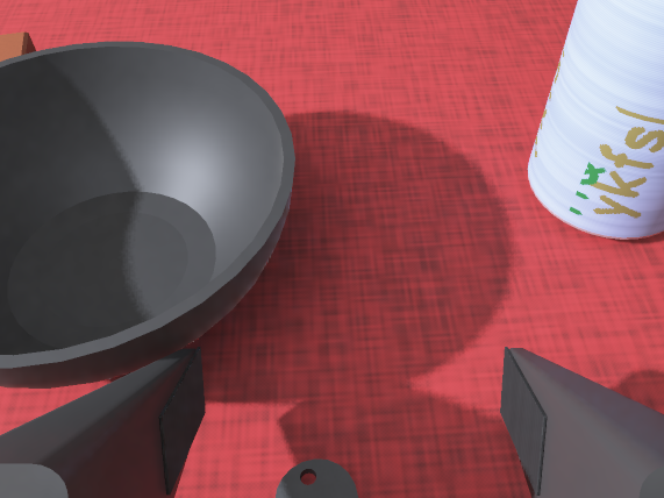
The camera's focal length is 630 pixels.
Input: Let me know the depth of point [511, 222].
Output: 0.210 m
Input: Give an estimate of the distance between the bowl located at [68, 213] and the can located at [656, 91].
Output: 0.179 m
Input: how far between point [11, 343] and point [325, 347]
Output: 0.085 m
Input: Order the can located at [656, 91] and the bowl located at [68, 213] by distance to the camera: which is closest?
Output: the can
